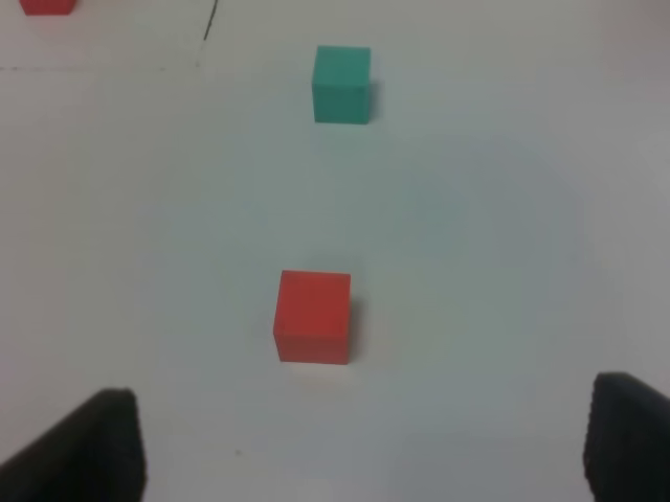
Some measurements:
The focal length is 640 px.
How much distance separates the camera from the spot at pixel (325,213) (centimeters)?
44.4
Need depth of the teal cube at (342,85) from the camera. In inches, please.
18.0
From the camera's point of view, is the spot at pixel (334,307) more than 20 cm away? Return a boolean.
True
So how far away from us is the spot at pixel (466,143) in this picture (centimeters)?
48.0
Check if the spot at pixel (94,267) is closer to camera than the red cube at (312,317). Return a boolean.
False
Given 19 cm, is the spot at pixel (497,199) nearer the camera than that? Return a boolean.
False
